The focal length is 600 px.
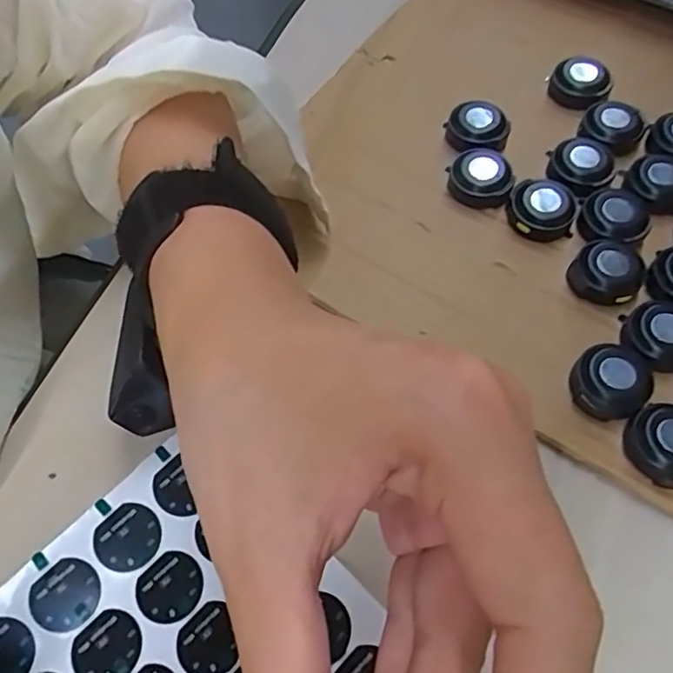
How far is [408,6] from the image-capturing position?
0.434 meters

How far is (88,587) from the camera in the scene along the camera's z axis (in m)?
0.221

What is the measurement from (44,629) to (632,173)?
31.6 cm

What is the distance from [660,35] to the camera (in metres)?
0.344

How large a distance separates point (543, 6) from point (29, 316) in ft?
1.179

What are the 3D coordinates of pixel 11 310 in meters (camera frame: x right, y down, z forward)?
(-0.148, -0.012, 0.272)

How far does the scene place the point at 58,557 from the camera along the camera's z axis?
0.223m

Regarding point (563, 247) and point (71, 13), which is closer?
point (71, 13)

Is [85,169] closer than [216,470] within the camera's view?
No

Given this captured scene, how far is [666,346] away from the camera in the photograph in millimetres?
245

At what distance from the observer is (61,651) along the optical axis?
21.3 cm

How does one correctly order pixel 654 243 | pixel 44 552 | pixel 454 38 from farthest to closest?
pixel 454 38, pixel 654 243, pixel 44 552

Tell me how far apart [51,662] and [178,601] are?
0.047 meters

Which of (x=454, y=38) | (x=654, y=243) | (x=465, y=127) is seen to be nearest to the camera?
(x=654, y=243)

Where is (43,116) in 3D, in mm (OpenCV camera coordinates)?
(-114, -86, 233)

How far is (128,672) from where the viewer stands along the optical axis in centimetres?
20.9

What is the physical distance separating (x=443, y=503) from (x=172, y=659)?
0.512 feet

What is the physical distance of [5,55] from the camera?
0.218m

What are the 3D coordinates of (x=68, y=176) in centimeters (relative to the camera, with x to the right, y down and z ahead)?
(-12.0, -7.1, 26.6)

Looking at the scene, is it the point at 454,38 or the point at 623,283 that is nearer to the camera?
the point at 623,283

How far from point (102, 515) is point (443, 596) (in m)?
0.152

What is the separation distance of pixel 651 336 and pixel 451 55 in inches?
12.65

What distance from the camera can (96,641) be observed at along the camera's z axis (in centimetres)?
21.4
